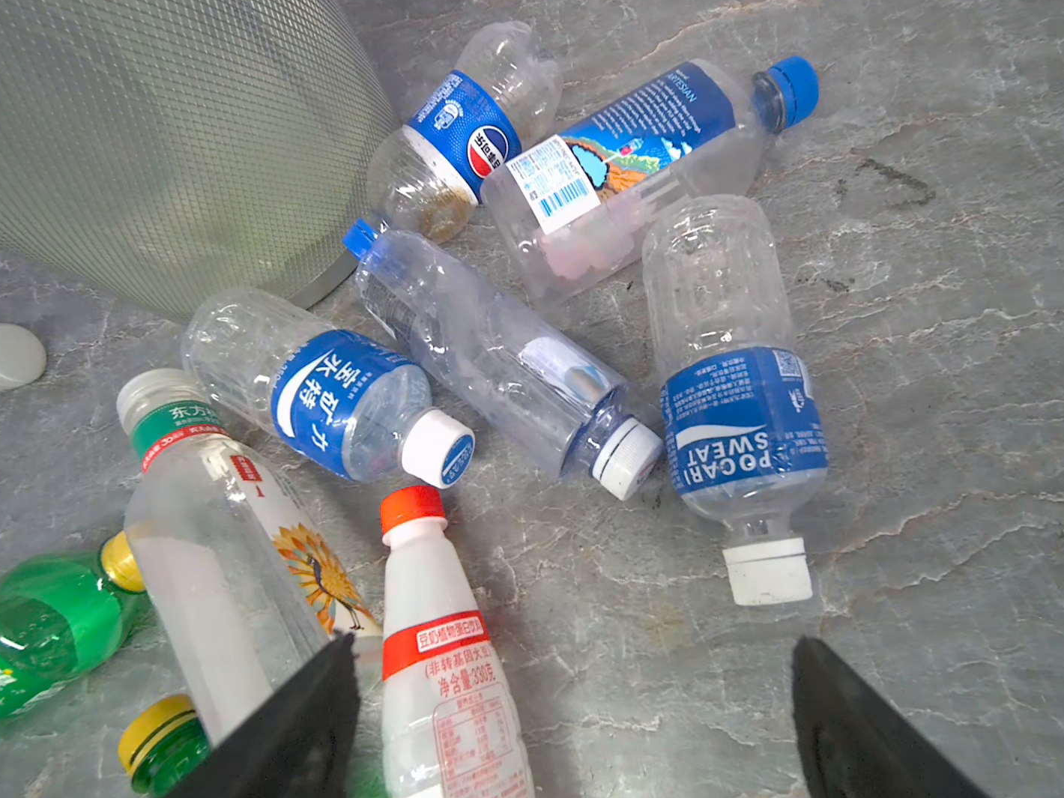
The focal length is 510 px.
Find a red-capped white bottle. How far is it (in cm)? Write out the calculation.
Position in the image: (457, 766)
Edges: (384, 679), (500, 662)
Span in the image = √((500 − 384)² + (679 − 662)²) = 117 px
True span ≈ 4.7 cm
Distance from the camera = focal length × true span / span in the image = 510 × 4.7 / 117 = 20.5 cm
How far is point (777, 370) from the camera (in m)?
0.199
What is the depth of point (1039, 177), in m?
0.264
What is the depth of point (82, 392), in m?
0.348
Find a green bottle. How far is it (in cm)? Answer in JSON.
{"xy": [88, 586], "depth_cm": 25.5}
